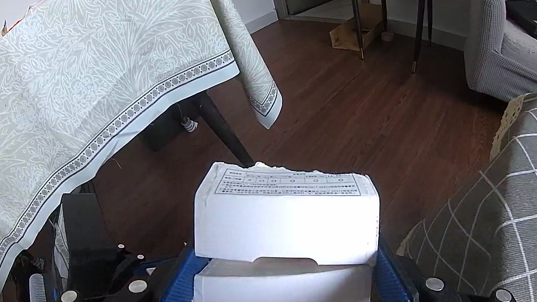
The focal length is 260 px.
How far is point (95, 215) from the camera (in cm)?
13.1
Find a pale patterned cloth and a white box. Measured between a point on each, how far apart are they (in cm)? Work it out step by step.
Pale patterned cloth: at (151, 30), depth ≈ 32.9 cm
White box: at (259, 211), depth ≈ 10.1 cm
Difference across the image ≈ 30.3 cm
Depth difference = 32.9 - 10.1 = 22.8 cm
Total distance = sqrt(difference across the image^2 + depth difference^2) = sqrt(30.3^2 + 22.8^2) = 37.9 cm
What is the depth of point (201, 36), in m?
0.377
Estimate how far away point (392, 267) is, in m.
0.085
